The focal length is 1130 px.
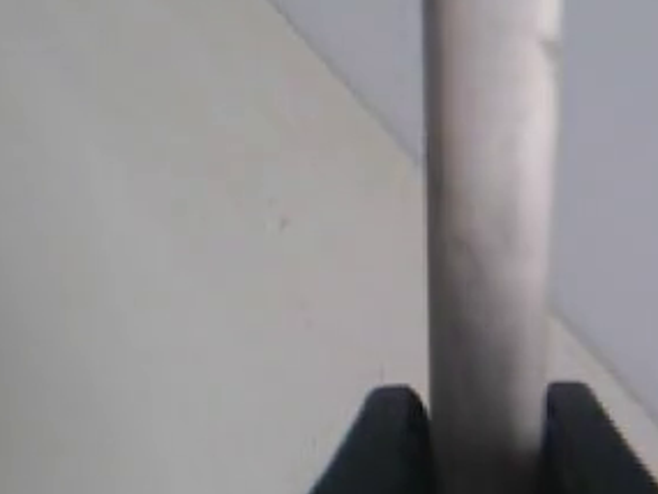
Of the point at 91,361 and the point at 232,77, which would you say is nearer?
the point at 91,361

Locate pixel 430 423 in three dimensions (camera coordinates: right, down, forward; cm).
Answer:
(0.9, 1.5, 9.7)

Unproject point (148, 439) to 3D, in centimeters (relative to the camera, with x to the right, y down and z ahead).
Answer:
(-5.4, 5.9, 36.7)

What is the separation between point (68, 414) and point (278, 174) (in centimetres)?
12.9

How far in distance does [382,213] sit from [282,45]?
0.294ft

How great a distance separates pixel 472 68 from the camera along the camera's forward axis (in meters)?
0.076

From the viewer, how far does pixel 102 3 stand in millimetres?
461

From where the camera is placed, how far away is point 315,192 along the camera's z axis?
1.472ft

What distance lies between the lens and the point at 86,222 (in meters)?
0.403

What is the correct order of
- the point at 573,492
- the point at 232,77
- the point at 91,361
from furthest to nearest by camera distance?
the point at 232,77 → the point at 91,361 → the point at 573,492

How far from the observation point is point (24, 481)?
34.7 cm

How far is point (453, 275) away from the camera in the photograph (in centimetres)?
8.5

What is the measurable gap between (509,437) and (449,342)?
0.010 m

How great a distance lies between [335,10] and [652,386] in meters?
0.195

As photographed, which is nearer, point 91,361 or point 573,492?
point 573,492

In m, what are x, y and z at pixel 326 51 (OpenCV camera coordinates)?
(-0.001, -0.082, 0.476)

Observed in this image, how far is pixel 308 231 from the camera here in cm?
43.6

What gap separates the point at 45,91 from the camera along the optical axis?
0.428m

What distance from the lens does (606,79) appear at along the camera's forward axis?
378mm

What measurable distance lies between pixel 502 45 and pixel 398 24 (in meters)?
0.372

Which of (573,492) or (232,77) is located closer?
(573,492)

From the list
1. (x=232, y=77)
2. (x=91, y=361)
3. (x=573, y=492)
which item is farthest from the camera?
(x=232, y=77)
